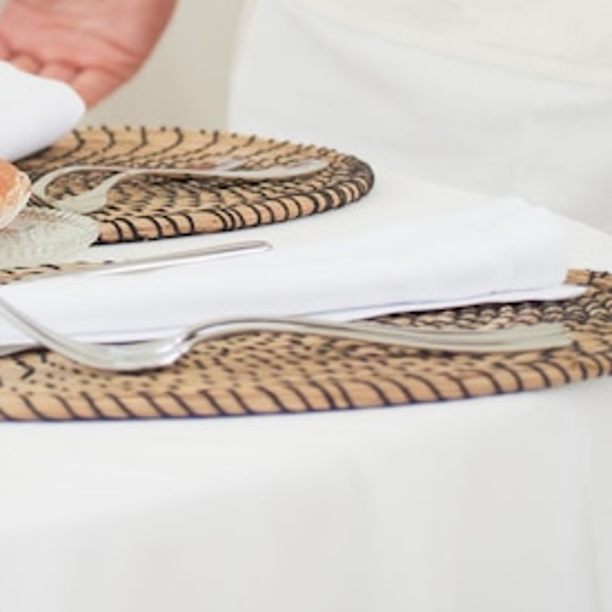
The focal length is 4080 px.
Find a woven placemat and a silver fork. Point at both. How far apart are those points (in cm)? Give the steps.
Woven placemat: at (136, 194), depth ~ 181.2 cm
Silver fork: at (281, 323), depth ~ 155.8 cm
Difference in the image plane ~ 6.1 cm
Depth difference = 181.2 - 155.8 = 25.4 cm
Total distance = sqrt(difference in the image plane**2 + depth difference**2) = sqrt(6.1**2 + 25.4**2) = 26.1 cm
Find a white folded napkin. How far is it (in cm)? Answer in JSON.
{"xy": [245, 285], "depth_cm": 159.1}
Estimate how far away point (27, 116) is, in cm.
187.4
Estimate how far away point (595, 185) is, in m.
2.100
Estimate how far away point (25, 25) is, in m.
2.259
